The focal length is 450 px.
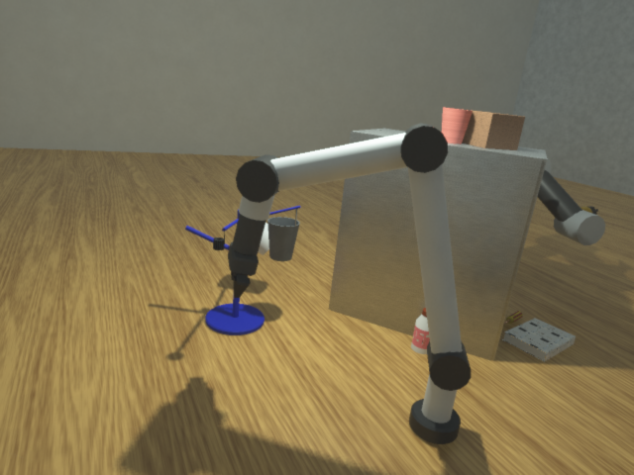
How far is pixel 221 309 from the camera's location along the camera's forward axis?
1.211m

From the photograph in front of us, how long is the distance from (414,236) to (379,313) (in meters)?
0.246

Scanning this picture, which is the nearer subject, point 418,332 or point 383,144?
point 383,144

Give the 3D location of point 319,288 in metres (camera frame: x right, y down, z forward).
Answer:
(0.008, 0.165, 1.439)

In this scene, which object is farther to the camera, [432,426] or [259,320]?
[259,320]

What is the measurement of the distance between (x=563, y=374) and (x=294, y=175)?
0.863 m

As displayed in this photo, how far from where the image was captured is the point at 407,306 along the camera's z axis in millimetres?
1193

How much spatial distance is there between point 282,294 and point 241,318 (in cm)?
21.8

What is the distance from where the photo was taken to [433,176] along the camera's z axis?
0.710m

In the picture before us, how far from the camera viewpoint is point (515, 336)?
1212mm

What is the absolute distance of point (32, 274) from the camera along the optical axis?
4.332 ft

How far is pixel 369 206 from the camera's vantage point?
46.12 inches

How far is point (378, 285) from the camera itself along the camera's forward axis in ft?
3.987

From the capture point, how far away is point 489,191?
1035 mm

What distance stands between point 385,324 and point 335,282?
18.1 cm

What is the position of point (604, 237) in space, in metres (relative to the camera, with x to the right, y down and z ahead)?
(1.587, 0.003, 2.459)
